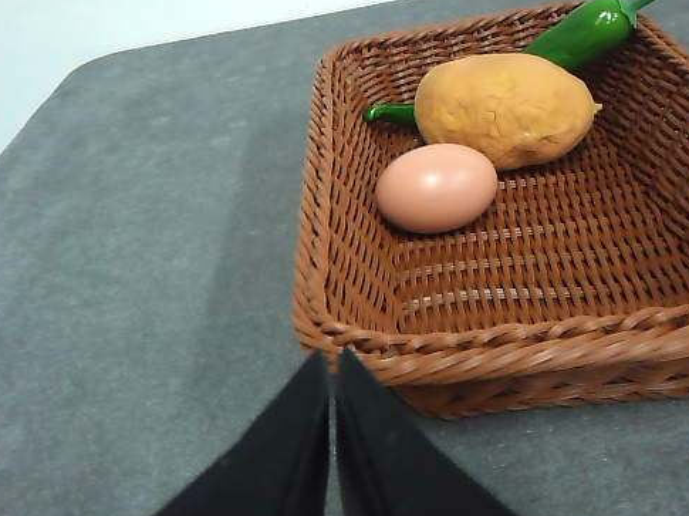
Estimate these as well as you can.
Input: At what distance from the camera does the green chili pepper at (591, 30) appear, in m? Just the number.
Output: 0.361
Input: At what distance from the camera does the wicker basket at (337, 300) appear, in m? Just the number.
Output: 0.232
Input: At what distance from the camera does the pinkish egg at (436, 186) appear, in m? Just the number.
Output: 0.298
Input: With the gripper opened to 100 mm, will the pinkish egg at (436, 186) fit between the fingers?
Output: Yes.
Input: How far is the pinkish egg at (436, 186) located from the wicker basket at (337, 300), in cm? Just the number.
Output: 9.2
